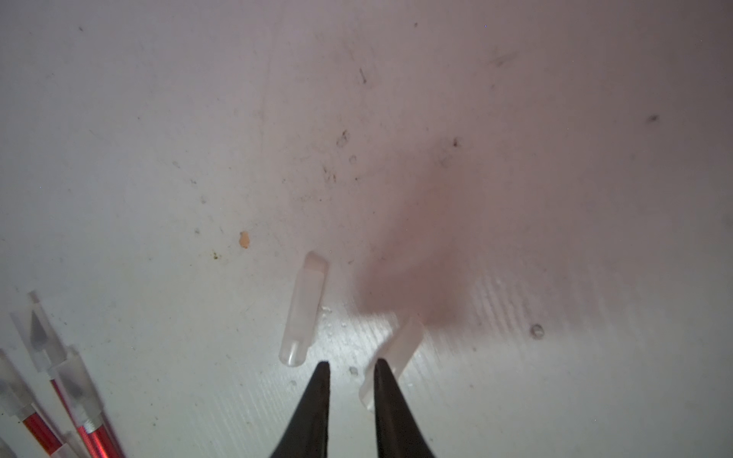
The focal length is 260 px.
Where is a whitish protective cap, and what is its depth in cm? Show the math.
Position in the image: (75, 382)
Edges: (65, 360), (90, 420)
Span in pixels = sqrt((90 - 65)**2 + (420 - 360)**2) = 65 px
Real span ~ 4.1 cm
Depth = focal length * real span / span in pixels = 260 * 4.1 / 65 = 16.4 cm
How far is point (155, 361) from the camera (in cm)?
15.5
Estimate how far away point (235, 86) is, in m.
0.109
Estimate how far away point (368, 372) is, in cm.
12.1
